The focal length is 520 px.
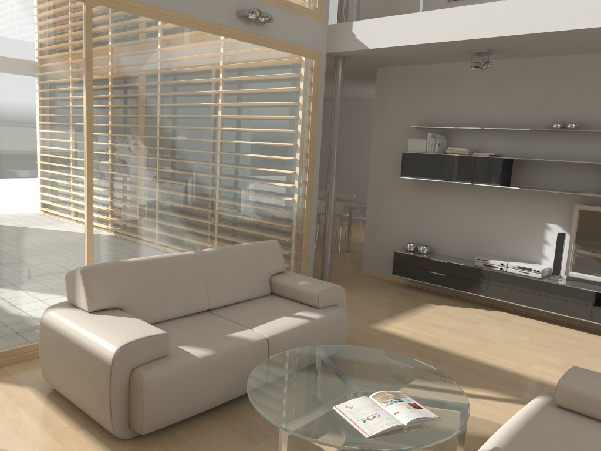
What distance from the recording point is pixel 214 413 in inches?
127

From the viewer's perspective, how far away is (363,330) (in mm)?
4825

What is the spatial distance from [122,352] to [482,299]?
174 inches

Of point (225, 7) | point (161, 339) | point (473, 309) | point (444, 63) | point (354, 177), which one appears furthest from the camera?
point (354, 177)

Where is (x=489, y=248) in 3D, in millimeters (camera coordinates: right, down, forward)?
(2137, 262, 5876)

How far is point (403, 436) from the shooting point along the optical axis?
2396mm

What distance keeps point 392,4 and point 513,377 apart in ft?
15.2

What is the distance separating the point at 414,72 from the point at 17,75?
4.41 metres

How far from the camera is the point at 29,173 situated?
3664mm

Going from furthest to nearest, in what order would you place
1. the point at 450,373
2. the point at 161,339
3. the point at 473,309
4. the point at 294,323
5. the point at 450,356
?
the point at 473,309, the point at 450,356, the point at 450,373, the point at 294,323, the point at 161,339

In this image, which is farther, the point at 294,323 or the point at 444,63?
the point at 444,63

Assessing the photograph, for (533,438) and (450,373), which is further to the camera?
(450,373)

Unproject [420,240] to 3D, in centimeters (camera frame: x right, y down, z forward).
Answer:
(149, 19, 645)

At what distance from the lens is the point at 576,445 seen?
7.51ft

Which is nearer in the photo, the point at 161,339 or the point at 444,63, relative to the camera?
the point at 161,339

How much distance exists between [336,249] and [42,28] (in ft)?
19.0

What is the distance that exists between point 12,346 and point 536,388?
3.82 metres

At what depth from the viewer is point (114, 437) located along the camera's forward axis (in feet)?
9.51

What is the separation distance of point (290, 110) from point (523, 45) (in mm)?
2326

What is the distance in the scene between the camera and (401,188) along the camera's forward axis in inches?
259

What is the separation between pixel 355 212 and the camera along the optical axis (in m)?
11.7

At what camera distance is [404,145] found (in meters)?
6.49

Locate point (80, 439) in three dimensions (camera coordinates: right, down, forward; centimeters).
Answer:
(-121, 118, 286)
